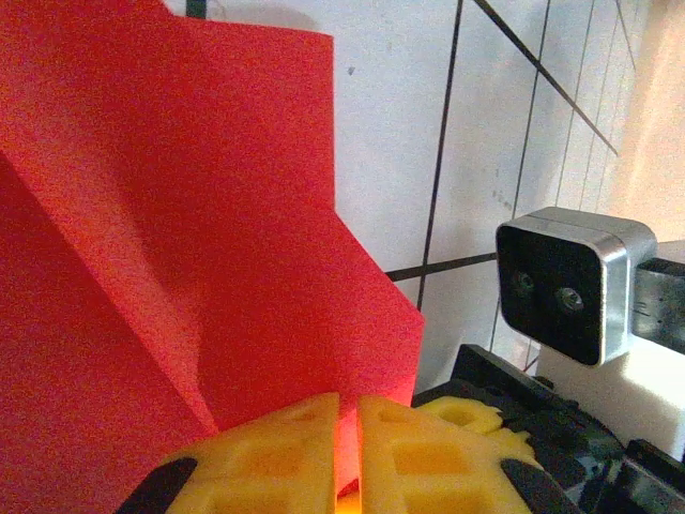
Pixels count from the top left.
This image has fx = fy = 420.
Please tell me the depth of the red paper at pixel (214, 236) as seen from the camera. I need it in centimetres.
Roughly 7.6 cm.
Estimate the true distance between pixel (670, 364) and the red paper at pixel (214, 236). I need it in centimetres.
Roughly 13.4 cm.
how much farther is pixel (527, 182) compared to pixel (670, 364)
I need it in centimetres.
Roughly 11.9 cm.
Is pixel (237, 475) or pixel (288, 356) the nearer one?
Pixel (237, 475).
